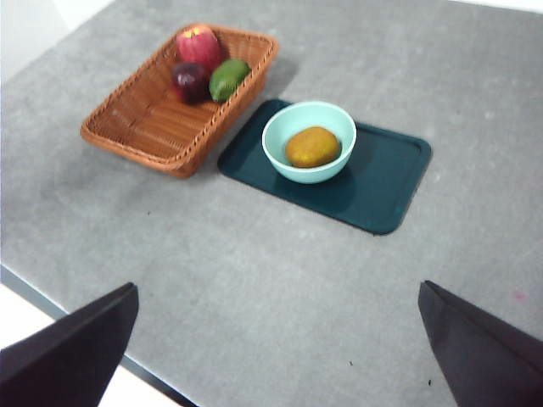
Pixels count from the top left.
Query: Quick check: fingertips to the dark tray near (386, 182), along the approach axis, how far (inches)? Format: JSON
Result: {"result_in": 14.4}
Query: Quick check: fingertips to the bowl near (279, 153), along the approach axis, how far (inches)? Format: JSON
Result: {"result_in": 15.6}
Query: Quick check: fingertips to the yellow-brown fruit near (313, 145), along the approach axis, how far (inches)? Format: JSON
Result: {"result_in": 14.9}
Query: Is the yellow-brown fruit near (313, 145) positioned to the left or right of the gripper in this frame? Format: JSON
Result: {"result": "right"}
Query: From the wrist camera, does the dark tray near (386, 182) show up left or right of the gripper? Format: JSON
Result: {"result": "right"}
